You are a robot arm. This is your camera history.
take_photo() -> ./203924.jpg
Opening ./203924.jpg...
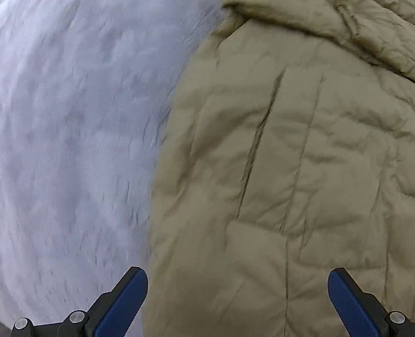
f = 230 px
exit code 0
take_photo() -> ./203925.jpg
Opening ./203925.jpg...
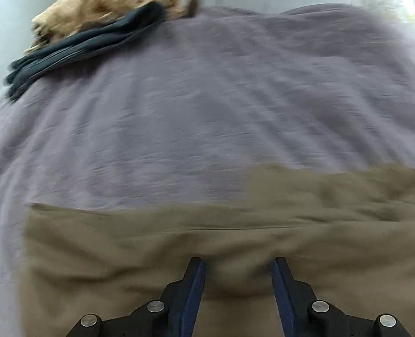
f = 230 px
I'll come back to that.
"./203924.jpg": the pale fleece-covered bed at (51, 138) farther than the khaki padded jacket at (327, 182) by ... 3.8 centimetres.
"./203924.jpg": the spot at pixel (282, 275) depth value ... 14.5 centimetres.
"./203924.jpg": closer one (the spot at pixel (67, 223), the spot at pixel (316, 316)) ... The spot at pixel (316, 316).
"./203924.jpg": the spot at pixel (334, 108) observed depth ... 17.0 centimetres.
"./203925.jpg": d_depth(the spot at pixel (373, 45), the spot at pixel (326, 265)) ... 28.2 centimetres.
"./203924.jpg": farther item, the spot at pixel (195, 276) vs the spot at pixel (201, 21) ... The spot at pixel (201, 21).
